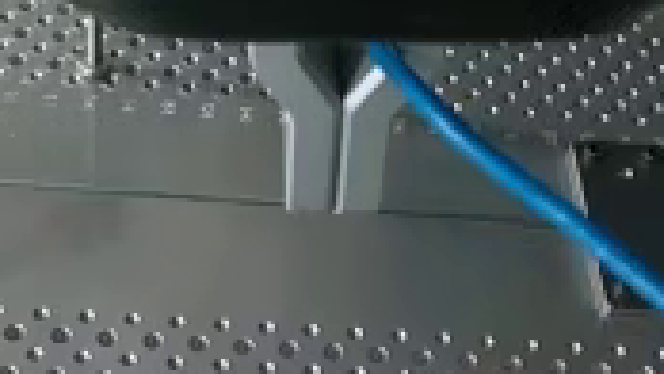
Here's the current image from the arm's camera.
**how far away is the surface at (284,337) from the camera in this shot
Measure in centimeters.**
The surface at (284,337) is at a depth of 51.6 centimeters.

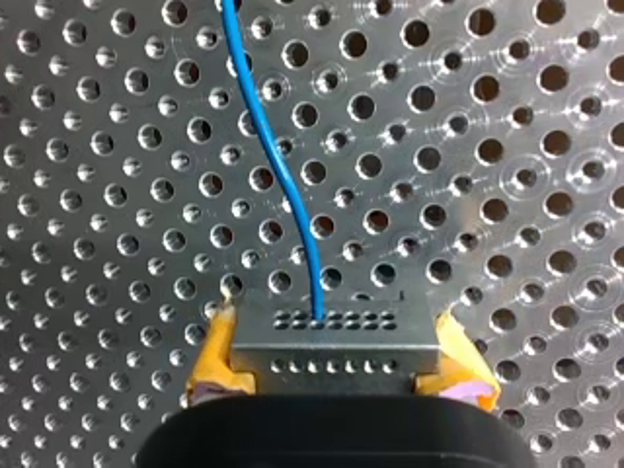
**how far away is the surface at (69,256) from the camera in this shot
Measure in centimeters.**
The surface at (69,256) is at a depth of 24.4 centimeters.

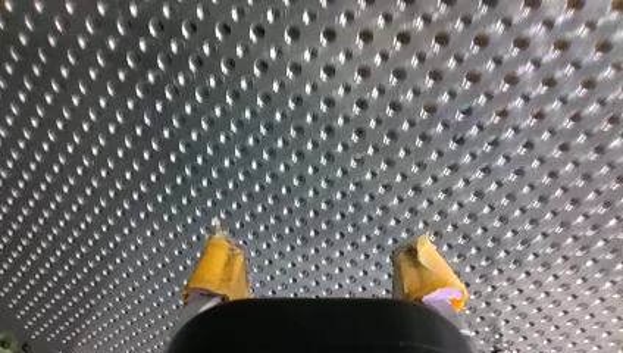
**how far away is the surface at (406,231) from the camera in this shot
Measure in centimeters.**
The surface at (406,231) is at a depth of 32.9 centimeters.

